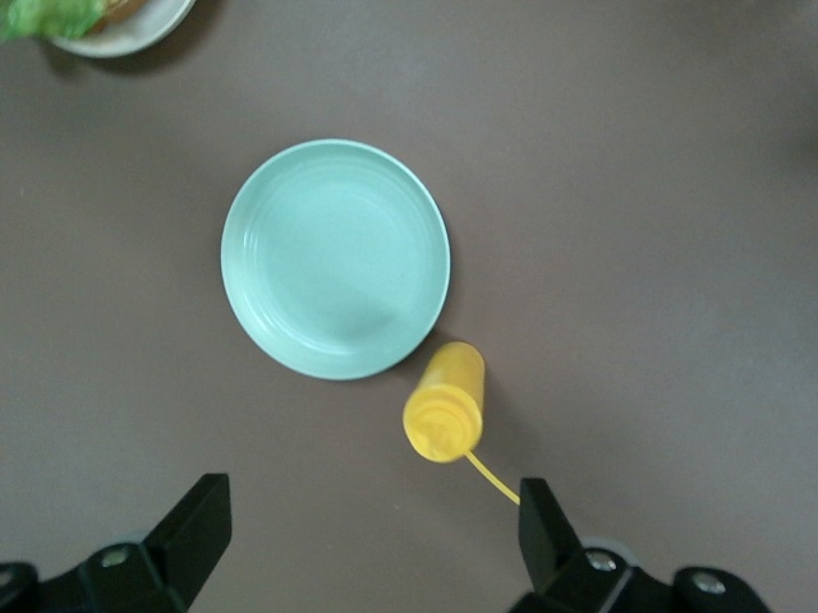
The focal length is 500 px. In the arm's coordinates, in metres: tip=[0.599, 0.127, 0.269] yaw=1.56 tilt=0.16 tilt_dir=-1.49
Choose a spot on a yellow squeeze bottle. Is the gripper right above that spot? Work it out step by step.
Yellow squeeze bottle: pixel (444, 408)
Going straight down, the gripper lands at: (446, 336)
Gap right in the image ≈ 0.010 m
Gap up in the image ≈ -0.016 m
Image right, in the arm's axes = (cos(yaw), sin(yaw)) = (cos(1.56), sin(1.56)) = (0.011, 1.000)
Image up, in the arm's axes = (-sin(yaw), cos(yaw)) = (-1.000, 0.011)
Move = gap right * image right + gap up * image up = 0.010 * (0.011, 1.000) + (-0.016) * (-1.000, 0.011) = (0.016, 0.010) m
New position = tip + move = (0.599, 0.127) + (0.016, 0.010) = (0.615, 0.137) m
Length of the move = sqrt(0.016^2 + 0.010^2) = 0.019 m
Lined up (within 0.02 m)? 0.019 < 0.02, so yes
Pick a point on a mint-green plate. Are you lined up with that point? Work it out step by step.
Mint-green plate: pixel (336, 243)
Going straight down, the gripper lands at: (446, 336)
Gap right in the image ≈ -0.094 m
Gap up in the image ≈ 0.081 m
Image right, in the arm's axes = (cos(yaw), sin(yaw)) = (cos(1.56), sin(1.56)) = (0.011, 1.000)
Image up, in the arm's axes = (-sin(yaw), cos(yaw)) = (-1.000, 0.011)
Move = gap right * image right + gap up * image up = -0.094 * (0.011, 1.000) + 0.081 * (-1.000, 0.011) = (-0.082, -0.093) m
New position = tip + move = (0.599, 0.127) + (-0.082, -0.093) = (0.517, 0.034) m
Length of the move = sqrt((-0.082)^2 + (-0.093)^2) = 0.124 m
Lined up (within 0.02 m)? 0.124 >= 0.02, so no
